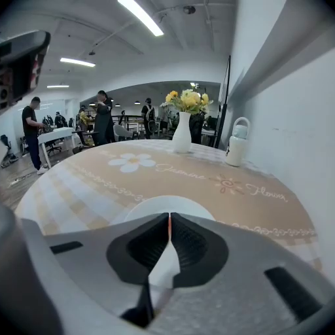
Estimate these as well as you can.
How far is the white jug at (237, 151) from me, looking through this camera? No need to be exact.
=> 380 mm
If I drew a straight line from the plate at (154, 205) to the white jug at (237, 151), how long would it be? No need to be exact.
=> 416 mm
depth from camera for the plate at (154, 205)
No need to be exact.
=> 184 mm
